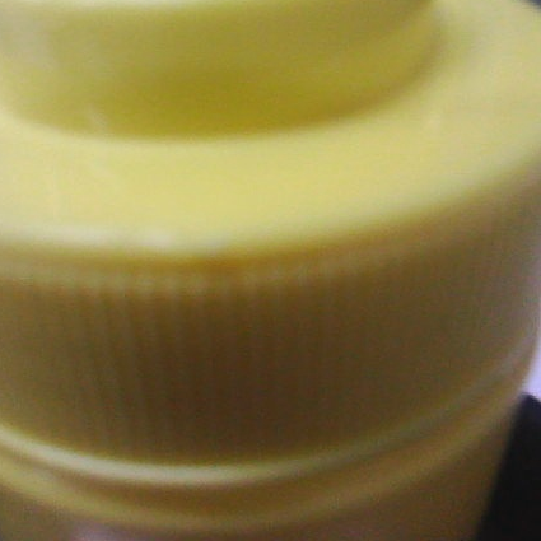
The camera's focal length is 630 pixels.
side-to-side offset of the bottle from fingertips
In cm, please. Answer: left: 0.5 centimeters
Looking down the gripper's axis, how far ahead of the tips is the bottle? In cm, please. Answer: 1.3 centimeters
